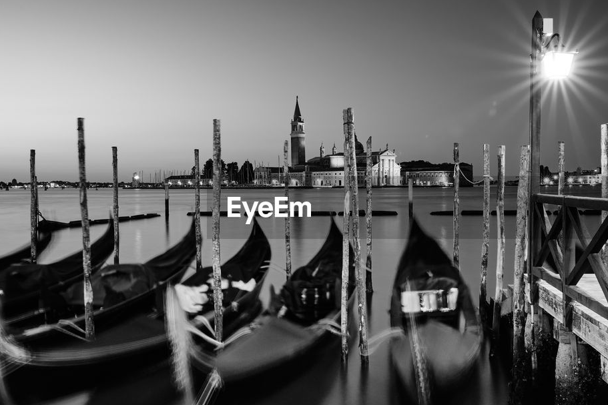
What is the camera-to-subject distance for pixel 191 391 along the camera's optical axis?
425 cm

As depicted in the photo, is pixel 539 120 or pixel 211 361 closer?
pixel 539 120

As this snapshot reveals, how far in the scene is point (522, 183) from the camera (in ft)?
12.5

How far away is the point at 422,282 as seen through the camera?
5.44 meters

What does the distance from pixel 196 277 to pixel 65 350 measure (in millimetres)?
1641

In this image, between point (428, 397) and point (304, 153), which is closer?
point (428, 397)

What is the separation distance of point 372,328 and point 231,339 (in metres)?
2.23

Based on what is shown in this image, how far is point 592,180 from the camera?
246 ft

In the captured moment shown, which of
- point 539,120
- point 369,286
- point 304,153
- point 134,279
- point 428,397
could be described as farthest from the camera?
point 304,153

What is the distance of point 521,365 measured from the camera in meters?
3.78

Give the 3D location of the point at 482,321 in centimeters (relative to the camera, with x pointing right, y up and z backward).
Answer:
(227, -151, -585)

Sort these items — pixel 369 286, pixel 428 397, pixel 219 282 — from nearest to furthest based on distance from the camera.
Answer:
pixel 428 397
pixel 219 282
pixel 369 286

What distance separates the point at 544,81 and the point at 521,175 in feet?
2.84

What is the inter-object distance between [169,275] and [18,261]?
8.63 feet

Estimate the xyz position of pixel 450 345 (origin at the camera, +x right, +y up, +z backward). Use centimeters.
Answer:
(155, -153, -491)

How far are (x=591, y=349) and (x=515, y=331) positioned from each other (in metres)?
0.69

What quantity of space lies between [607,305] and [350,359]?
2.94 meters

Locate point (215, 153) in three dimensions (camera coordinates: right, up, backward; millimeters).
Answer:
(-1021, 566, -5622)

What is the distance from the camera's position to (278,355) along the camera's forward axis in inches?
184

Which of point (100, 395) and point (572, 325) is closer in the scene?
point (572, 325)

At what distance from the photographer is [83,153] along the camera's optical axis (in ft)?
19.6

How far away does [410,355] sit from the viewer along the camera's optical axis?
4.92 meters

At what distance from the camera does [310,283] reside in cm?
591
